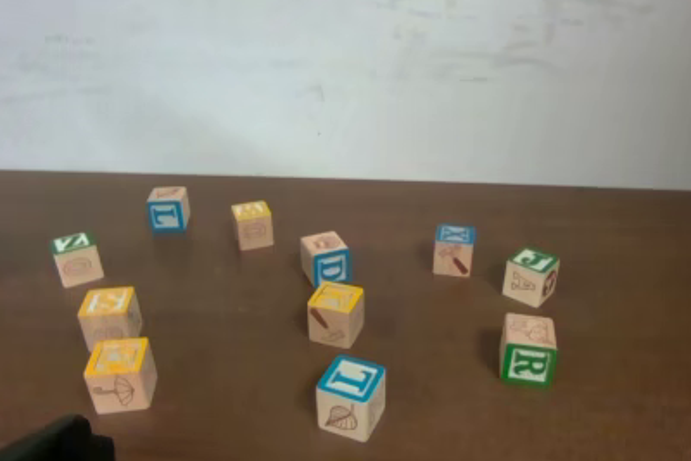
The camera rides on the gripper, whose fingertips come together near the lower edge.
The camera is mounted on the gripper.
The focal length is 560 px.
Measured sideways from the fingers, the position of the wooden cube at [121, 373] is six inches to the left.
The along-axis distance from the fingertips to the green-faced cube at [527, 342] works out to eight inches.
The wooden cube at [121, 373] lies ahead of the gripper tips, along the gripper axis, by seven inches.
